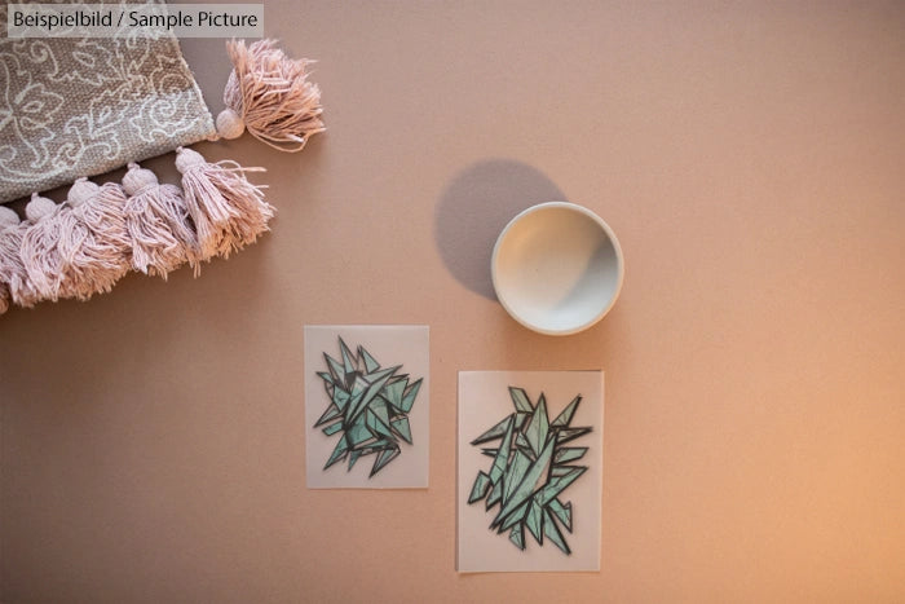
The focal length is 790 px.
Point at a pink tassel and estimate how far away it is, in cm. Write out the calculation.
Position in the image: (98, 239)
Opposite edges: (87, 299), (105, 184)
Span in pixels = √((105 − 87)² + (299 − 184)²) = 116 px
Physical span ≈ 8.1 cm
Distance from the camera = focal length × physical span / span in pixels = 790 × 8.1 / 116 = 55.2 cm
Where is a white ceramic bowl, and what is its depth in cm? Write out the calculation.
Position in the image: (557, 268)
Opposite edges: (539, 204), (574, 333)
Span in pixels = √((574 − 539)² + (333 − 204)²) = 134 px
Physical span ≈ 9.5 cm
Distance from the camera = focal length × physical span / span in pixels = 790 × 9.5 / 134 = 56.0 cm
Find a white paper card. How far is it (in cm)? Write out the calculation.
Position in the image: (529, 470)
Opposite edges: (526, 571), (534, 371)
Span in pixels = √((534 − 526)² + (571 − 371)²) = 200 px
Physical span ≈ 14.9 cm
Distance from the camera = focal length × physical span / span in pixels = 790 × 14.9 / 200 = 58.9 cm
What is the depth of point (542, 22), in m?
0.569
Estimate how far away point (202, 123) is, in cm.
55.9
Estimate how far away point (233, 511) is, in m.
0.591
